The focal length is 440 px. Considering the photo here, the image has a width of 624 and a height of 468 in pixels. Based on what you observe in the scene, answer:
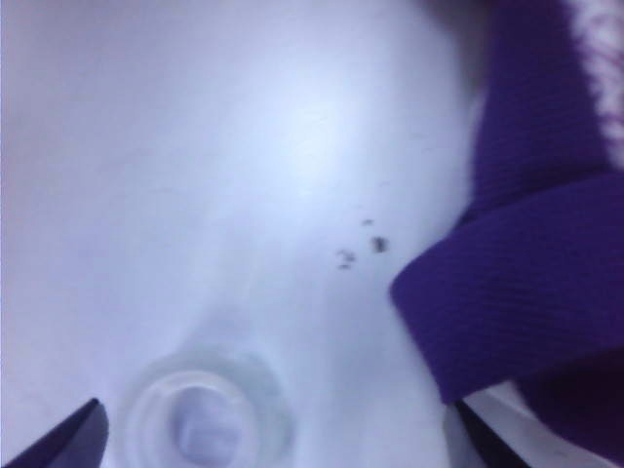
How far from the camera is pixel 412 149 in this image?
0.14m

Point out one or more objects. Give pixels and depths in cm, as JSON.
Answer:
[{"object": "cloth", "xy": [531, 253], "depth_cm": 8.5}, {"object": "tape", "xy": [207, 414], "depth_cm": 13.9}]

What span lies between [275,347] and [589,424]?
8.5cm

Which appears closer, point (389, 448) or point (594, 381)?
point (594, 381)

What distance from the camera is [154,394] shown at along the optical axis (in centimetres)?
14.2

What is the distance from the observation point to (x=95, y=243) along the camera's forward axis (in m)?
0.15

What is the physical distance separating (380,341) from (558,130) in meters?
0.08

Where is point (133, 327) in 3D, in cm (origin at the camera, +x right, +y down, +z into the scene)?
(-6.1, 3.1, 14.7)

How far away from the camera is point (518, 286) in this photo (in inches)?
3.40

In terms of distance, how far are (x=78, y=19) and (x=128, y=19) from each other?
0.02 metres

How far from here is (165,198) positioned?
0.497 feet

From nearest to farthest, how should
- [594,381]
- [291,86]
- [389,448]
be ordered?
[594,381] < [389,448] < [291,86]

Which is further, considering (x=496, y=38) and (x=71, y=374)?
(x=71, y=374)

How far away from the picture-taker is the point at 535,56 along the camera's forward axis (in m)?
0.10

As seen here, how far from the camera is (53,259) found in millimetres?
153

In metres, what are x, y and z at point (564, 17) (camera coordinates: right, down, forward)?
(0.051, -0.044, 0.091)

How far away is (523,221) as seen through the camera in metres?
0.09

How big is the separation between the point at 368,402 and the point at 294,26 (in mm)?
127
